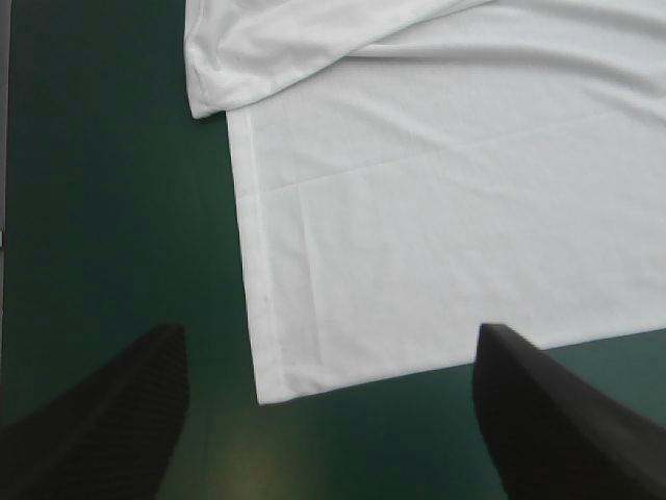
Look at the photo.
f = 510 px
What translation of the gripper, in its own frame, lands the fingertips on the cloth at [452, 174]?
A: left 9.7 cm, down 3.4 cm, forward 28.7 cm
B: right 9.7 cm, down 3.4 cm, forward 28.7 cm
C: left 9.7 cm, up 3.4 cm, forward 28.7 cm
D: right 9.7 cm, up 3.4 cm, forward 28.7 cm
B
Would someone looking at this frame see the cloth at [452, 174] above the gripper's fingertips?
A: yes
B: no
A
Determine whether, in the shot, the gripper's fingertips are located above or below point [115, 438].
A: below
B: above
B
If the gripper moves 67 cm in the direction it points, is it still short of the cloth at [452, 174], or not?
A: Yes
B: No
B
